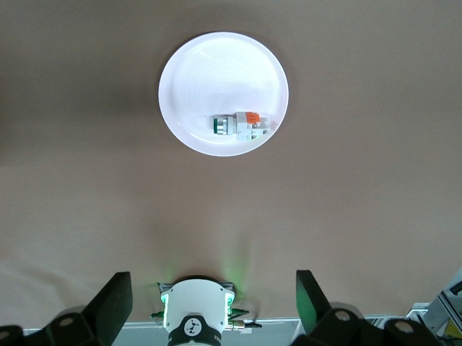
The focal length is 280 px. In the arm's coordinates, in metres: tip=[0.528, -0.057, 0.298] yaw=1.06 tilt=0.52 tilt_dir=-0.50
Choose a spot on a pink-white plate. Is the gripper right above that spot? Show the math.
Pink-white plate: at (216, 80)
Spot straight below the gripper: (220, 93)
Offset right in the picture ≈ -0.006 m
Offset up in the picture ≈ 0.019 m
Picture right, in the arm's axes = (cos(yaw), sin(yaw)) = (cos(1.06), sin(1.06)) = (0.489, 0.872)
Picture up, in the arm's axes = (-sin(yaw), cos(yaw)) = (-0.872, 0.489)
Move = offset right × picture right + offset up × picture up = -0.006 × (0.489, 0.872) + 0.019 × (-0.872, 0.489) = (-0.020, 0.004) m
Goal = tip + move = (0.528, -0.057) + (-0.020, 0.004) = (0.508, -0.053) m
Distance to move = √((-0.020)² + 0.004²) = 0.02040 m
Lined up (within 0.02 m)? 0.02040 ≥ 0.02, so no
